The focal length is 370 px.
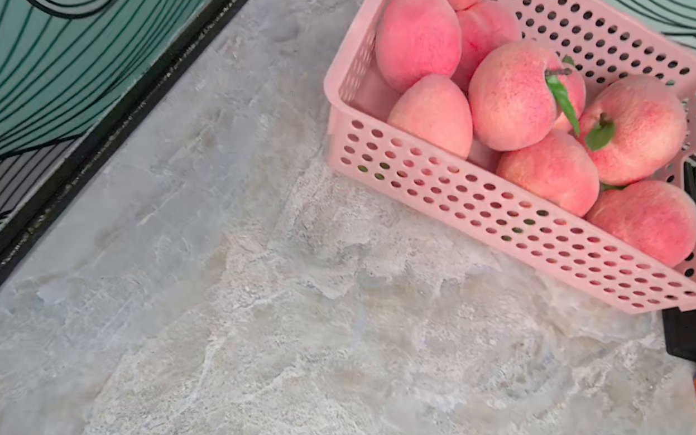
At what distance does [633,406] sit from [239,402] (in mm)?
331

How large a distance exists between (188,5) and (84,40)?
12.9cm

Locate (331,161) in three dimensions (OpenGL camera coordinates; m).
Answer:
(-0.013, 0.043, -0.322)

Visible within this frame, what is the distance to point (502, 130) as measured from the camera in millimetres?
292

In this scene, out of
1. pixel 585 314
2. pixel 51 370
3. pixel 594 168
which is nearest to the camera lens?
pixel 51 370

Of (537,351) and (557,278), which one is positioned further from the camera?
(557,278)

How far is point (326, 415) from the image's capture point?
26.5 centimetres

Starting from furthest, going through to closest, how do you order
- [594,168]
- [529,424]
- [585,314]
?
[585,314], [594,168], [529,424]

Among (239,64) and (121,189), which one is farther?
(239,64)

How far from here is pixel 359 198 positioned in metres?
0.33

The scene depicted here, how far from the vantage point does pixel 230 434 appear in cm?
25.0

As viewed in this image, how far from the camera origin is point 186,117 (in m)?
0.33

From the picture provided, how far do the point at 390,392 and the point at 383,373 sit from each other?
0.01 m

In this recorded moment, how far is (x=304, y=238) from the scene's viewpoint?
30.8cm

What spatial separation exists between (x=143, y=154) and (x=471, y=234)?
27.8 cm

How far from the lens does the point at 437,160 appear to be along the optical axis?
0.28 meters

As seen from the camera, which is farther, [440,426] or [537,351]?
[537,351]

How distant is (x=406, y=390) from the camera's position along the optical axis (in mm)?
274

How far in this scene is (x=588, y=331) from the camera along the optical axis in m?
0.33

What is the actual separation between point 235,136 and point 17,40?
13.9cm

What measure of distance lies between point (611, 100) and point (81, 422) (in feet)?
1.50

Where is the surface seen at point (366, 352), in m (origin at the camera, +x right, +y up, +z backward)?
(0.015, -0.097, -0.280)

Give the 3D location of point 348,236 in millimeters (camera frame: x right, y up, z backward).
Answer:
(1, -16, -317)
